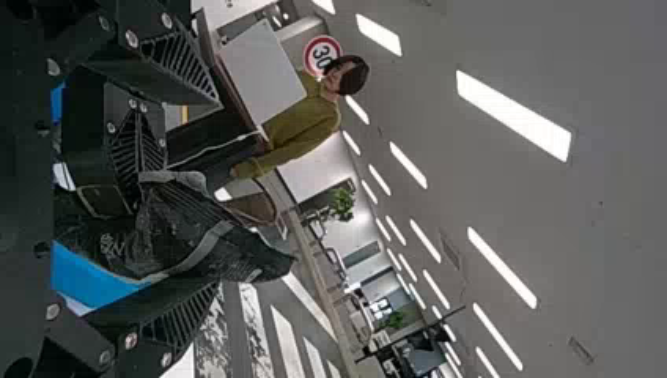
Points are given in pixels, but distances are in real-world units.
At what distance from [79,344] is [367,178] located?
26.940ft

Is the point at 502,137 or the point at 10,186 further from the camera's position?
the point at 502,137

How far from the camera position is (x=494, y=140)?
11.056 ft

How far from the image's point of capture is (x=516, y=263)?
4.117m

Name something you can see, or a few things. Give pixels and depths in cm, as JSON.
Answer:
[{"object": "packet", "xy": [189, 240], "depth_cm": 16.1}]

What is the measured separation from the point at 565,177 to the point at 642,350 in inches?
59.96

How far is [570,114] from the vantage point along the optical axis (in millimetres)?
2307

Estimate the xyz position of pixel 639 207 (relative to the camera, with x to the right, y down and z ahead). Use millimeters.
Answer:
(1874, 123, 2111)

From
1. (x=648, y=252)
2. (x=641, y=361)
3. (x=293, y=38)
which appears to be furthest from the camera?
(x=293, y=38)

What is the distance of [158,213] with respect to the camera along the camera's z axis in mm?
164

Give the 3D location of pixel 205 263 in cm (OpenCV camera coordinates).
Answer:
(-6.6, 3.8, 16.9)

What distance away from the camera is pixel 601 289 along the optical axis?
2823mm

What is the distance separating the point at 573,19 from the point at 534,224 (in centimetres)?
199.5

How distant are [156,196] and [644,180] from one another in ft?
8.655

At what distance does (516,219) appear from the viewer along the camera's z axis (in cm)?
363.2

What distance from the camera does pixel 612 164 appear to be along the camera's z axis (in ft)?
7.096

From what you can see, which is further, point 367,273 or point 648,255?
point 367,273

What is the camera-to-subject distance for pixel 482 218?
445.6 cm
